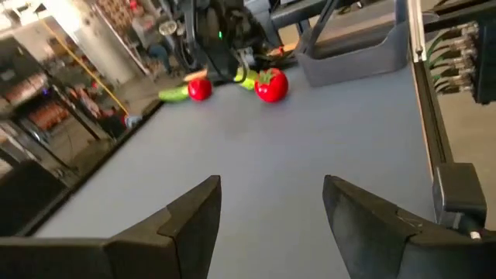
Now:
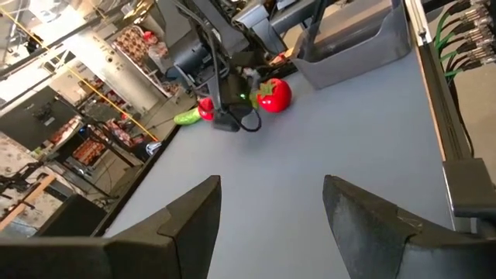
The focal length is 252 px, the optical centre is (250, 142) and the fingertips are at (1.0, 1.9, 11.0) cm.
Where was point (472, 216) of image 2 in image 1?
[459, 211]
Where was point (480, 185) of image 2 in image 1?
[471, 186]
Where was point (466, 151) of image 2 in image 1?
[448, 155]
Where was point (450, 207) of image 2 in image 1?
[440, 202]
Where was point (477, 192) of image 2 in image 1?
[468, 192]
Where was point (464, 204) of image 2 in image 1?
[456, 202]
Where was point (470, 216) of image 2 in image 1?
[458, 211]
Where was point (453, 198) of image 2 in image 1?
[447, 195]
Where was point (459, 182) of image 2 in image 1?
[453, 181]
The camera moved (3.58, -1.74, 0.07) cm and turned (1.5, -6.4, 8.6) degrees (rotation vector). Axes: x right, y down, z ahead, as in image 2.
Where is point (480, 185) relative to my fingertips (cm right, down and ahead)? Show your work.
In image 1: (471, 186)
Lens distortion: small
Corrected for the turn = (471, 186) rotated by (-1.5, 6.4, -8.6) degrees = (533, 158)
Disparity in x = 533 - 480 = 53 px
Pixels from centre = 533 - 250 = 283 px
Depth = (focal length × move right - pixels from centre × move ahead) / disparity = (252 × 3.58 - 283 × 0.07) / 53 = (902.16 - 19.81) / 53 = 882.35 / 53 = 16.6 cm
Right of the camera ≈ 15.4 cm
Down from the camera ≈ 2.9 cm
Offset = (right, down, depth) - fingertips = (15.4, 2.9, 16.6) - (1.0, 1.9, 11.0) = (14.4, 1.0, 5.6) cm
If I closed now, would that point be between the fingertips? no
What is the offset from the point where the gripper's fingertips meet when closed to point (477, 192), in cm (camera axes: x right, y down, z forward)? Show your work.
In image 1: (468, 192)
Lens distortion: small
Corrected for the turn = (468, 192) rotated by (-1.5, 6.4, -8.6) degrees = (530, 166)
Disparity in x = 530 - 477 = 53 px
Pixels from centre = 530 - 250 = 280 px
Depth = (focal length × move right - pixels from centre × move ahead) / disparity = (252 × 3.58 - 280 × 0.07) / 53 = (902.16 - 19.6) / 53 = 882.56 / 53 = 16.7 cm
Right of the camera ≈ 15.3 cm
Down from the camera ≈ 3.3 cm
Offset = (right, down, depth) - fingertips = (15.3, 3.3, 16.7) - (1.0, 1.9, 11.0) = (14.3, 1.4, 5.7) cm
If I closed now, would that point be between the fingertips? no
